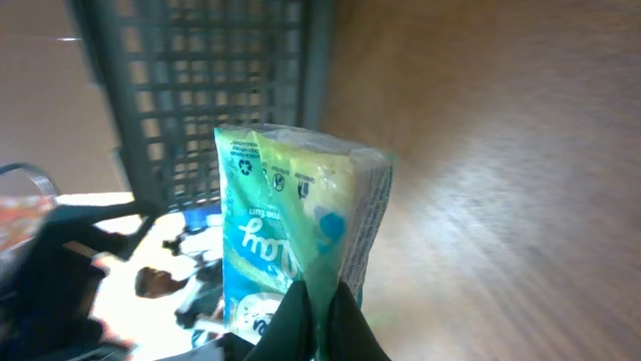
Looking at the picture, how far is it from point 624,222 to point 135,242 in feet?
0.969

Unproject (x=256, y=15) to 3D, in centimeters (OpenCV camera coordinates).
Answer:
(-7.5, -20.2, 39.9)

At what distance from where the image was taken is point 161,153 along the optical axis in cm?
46.3

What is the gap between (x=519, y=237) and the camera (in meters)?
0.171

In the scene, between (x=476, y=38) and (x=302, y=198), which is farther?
(x=476, y=38)

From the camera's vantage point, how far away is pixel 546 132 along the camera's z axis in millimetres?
153

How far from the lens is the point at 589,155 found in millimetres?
135

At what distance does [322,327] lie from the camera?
81 millimetres

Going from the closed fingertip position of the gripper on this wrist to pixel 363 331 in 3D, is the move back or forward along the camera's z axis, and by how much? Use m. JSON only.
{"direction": "back", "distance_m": 0.031}

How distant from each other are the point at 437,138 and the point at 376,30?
143mm

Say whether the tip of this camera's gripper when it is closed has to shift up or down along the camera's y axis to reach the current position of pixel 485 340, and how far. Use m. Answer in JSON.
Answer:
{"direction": "down", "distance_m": 0.065}

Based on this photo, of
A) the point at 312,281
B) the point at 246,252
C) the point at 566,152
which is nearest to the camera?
the point at 312,281

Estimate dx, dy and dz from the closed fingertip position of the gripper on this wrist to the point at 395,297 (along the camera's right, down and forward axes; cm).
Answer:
(7.5, 7.9, 21.9)

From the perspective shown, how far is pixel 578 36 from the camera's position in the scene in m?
0.136

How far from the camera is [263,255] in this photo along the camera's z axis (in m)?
0.114

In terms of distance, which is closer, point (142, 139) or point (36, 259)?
point (36, 259)

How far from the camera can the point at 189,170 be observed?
0.489m

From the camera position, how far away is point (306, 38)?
0.430m

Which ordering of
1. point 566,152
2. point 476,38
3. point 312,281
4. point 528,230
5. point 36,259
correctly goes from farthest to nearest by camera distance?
point 36,259, point 476,38, point 528,230, point 566,152, point 312,281

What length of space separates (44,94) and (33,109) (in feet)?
0.161

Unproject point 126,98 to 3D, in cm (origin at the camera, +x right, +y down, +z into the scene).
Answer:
(-24.3, -10.2, 41.0)

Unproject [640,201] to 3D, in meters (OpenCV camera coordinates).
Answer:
(0.120, 0.008, 0.119)

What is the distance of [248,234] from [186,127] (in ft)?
1.248

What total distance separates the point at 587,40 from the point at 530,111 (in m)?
0.037

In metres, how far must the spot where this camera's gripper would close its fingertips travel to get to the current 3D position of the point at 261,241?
0.030

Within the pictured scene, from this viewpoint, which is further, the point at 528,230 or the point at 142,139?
the point at 142,139

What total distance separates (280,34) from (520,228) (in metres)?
0.363
